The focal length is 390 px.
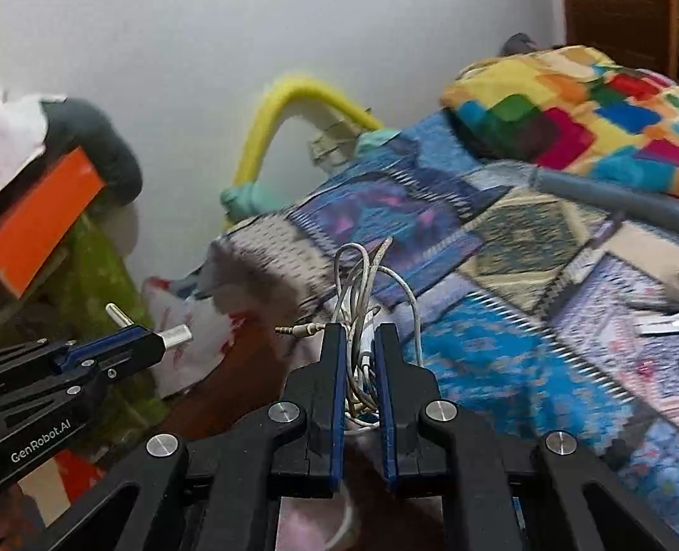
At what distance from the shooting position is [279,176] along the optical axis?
129.6 cm

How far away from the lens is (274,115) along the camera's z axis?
3.741 ft

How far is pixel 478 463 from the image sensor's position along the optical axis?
0.205 ft

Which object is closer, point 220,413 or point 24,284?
point 24,284

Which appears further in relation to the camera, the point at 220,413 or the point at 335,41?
the point at 335,41

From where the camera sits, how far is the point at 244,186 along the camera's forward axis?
1059 mm

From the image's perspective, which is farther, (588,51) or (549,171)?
(588,51)

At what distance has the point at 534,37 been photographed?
78.16 inches

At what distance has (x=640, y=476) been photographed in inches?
9.57

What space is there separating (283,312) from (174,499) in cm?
46.0

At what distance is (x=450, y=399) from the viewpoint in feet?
1.249

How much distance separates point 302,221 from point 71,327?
1.639 ft

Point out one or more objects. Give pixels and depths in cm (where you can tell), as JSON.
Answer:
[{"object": "patchwork blue quilt", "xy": [522, 353], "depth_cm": 37.4}, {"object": "orange box", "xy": [44, 228], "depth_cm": 46.7}, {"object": "tangled grey audio cable", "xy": [364, 290]}]

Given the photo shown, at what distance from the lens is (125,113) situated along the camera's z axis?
88.5cm

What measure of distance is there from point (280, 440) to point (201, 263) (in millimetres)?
1268

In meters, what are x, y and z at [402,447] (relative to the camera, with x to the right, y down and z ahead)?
(0.013, 0.036, 0.074)

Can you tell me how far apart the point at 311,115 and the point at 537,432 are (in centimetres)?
121.8

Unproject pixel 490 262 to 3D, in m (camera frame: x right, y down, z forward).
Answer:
(0.198, -0.015, 0.483)
